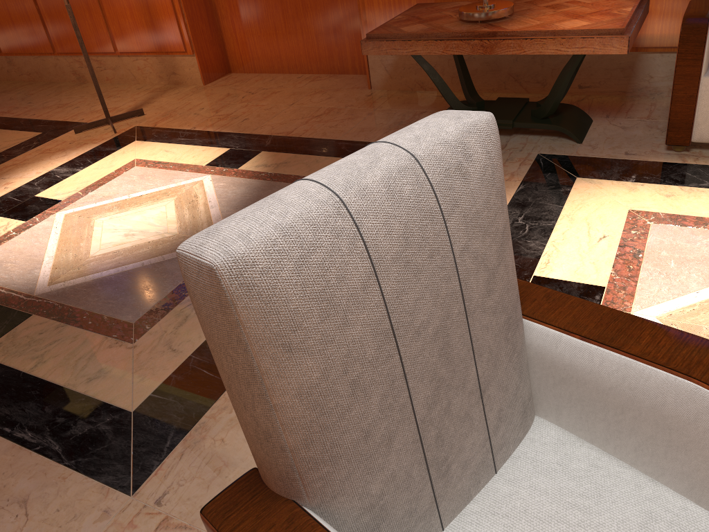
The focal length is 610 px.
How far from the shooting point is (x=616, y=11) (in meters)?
2.80

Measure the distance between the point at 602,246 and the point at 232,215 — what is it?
1.85 meters

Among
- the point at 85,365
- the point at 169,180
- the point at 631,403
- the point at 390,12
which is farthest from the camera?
the point at 390,12

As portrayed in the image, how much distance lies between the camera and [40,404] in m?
1.97

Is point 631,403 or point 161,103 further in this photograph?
point 161,103

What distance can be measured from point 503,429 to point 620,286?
1.19 metres

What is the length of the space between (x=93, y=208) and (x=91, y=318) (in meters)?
1.06

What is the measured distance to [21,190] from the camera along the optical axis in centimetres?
358

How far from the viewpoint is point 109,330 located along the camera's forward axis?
2.26 m

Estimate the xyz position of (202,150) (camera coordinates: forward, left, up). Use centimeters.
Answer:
(373, 92, 55)

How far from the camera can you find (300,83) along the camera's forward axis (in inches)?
184

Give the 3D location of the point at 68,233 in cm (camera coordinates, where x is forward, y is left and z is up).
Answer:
(300, 140, 4)

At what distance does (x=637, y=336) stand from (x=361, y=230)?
538 millimetres

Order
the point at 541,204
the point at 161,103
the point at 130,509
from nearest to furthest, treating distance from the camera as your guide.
the point at 130,509
the point at 541,204
the point at 161,103

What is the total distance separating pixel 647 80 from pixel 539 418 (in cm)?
288

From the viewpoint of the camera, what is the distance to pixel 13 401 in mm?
1998

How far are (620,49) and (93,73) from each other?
339cm

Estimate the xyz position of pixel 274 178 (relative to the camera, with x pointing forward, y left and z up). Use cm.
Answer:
(323, 42, 33)

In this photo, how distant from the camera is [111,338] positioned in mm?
2217

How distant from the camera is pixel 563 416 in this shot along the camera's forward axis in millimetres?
1148

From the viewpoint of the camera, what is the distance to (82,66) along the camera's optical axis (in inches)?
219

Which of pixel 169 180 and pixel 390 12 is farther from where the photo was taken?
pixel 390 12

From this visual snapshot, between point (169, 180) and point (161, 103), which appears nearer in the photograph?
point (169, 180)
